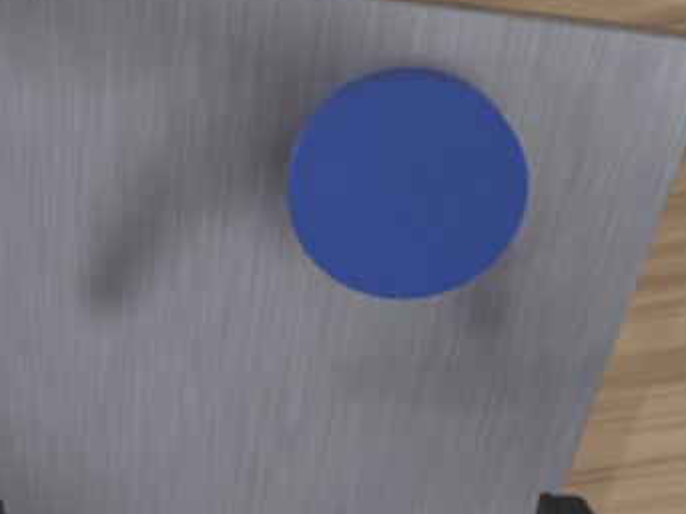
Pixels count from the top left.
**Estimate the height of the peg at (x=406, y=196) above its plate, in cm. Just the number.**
0.8

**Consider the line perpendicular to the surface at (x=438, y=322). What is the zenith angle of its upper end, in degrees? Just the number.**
0

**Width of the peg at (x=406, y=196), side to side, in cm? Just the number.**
4.1

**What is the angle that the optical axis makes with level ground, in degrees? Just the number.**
62

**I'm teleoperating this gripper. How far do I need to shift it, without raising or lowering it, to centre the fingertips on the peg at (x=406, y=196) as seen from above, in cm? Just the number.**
5.3

